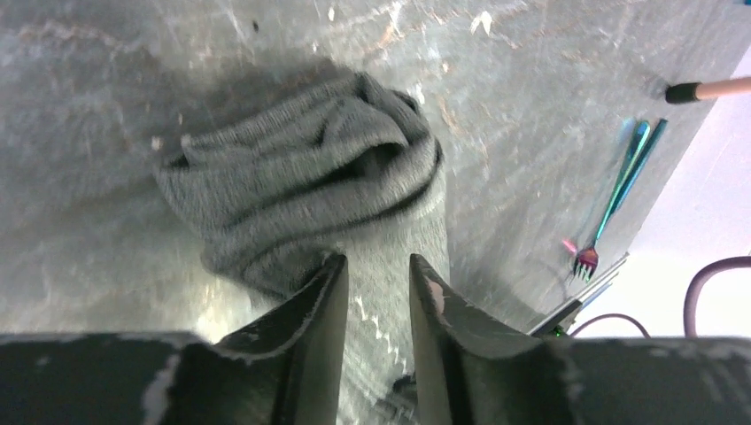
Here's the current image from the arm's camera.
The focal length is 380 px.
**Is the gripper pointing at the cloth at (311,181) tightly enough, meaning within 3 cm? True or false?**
False

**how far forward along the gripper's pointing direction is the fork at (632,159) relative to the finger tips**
Approximately 19.3 cm

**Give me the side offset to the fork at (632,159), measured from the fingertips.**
Right: 24.8 cm

